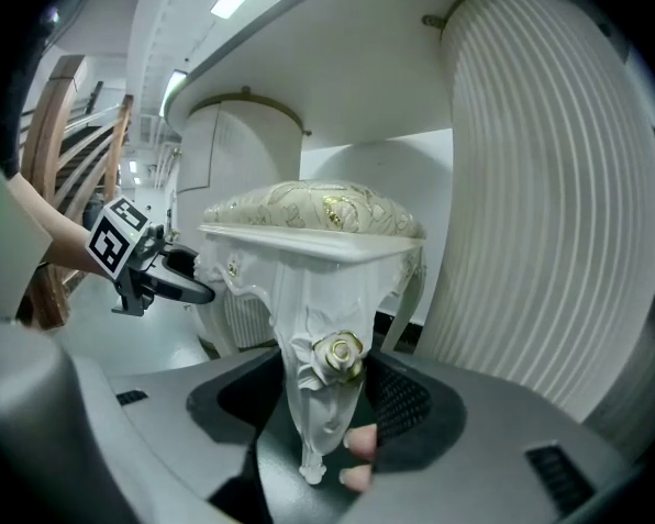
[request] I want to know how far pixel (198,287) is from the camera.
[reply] Pixel (198,287) sits about 7.1 in away.
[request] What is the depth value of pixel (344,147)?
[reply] 22.8 in or so.
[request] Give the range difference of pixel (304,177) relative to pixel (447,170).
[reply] 12.5 in.
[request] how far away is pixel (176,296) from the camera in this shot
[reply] I'd say 6.6 in.
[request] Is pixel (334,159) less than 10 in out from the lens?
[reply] no
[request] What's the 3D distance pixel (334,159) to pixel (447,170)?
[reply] Around 16.5 in.
